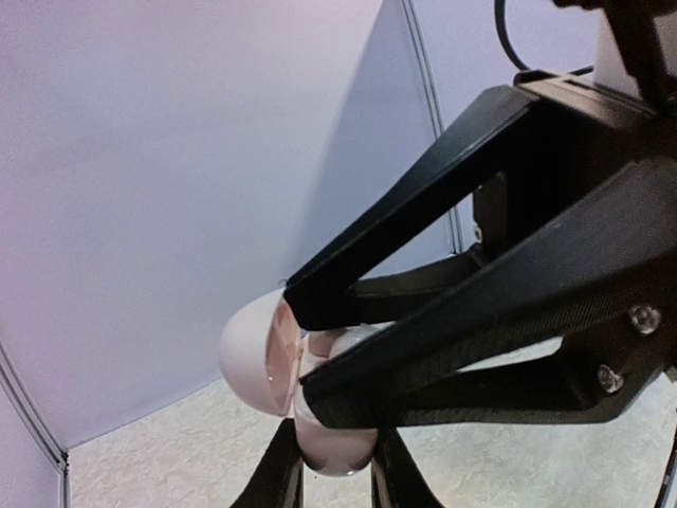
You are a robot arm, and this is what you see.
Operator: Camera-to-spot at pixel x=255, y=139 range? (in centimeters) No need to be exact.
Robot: Approximately 70 cm
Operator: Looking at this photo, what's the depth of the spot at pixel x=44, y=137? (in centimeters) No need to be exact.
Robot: Approximately 46 cm
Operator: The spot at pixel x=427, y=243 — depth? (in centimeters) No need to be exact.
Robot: Approximately 104 cm
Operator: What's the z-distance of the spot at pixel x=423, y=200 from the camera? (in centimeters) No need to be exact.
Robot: Approximately 8 cm
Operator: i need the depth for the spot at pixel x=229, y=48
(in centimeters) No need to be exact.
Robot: Approximately 64 cm
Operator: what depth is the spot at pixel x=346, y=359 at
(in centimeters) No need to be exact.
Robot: Approximately 6 cm
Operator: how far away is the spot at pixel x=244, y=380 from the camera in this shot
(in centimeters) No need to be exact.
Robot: Approximately 8 cm
